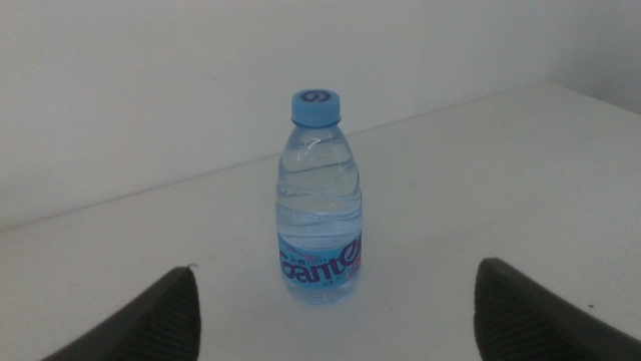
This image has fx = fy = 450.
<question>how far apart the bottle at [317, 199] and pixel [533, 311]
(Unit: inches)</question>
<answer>Just about 8.6 in.</answer>
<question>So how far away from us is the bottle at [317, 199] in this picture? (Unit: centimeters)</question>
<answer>Close to 30.2 cm.</answer>
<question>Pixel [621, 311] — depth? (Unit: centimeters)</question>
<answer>35.2 cm.</answer>
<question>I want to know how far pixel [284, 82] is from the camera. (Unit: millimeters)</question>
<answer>Close to 529 mm.</answer>
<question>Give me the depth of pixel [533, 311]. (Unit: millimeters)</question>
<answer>The depth is 89 mm.</answer>
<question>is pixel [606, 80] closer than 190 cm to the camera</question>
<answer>Yep.</answer>
